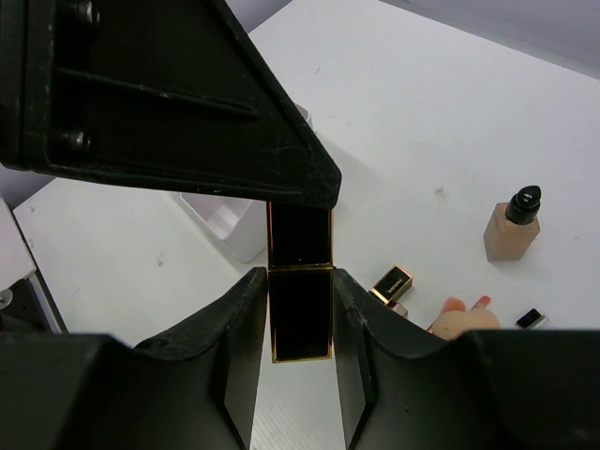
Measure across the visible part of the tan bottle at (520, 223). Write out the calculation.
Real size ≈ 4.2 cm
Opposite edges: (489, 222), (538, 224)
Apparent size = √((538 - 489)² + (224 - 222)²) = 49 px
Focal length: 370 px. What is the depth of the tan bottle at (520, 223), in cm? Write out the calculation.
Distance = focal length × real size / apparent size = 370 × 4.2 / 49 = 31.7 cm
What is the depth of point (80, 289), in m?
0.481
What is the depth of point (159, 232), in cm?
49.7
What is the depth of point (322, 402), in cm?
34.8
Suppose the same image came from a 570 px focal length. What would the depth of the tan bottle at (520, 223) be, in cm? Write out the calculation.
Distance = focal length × real size / apparent size = 570 × 4.2 / 49 = 48.9 cm
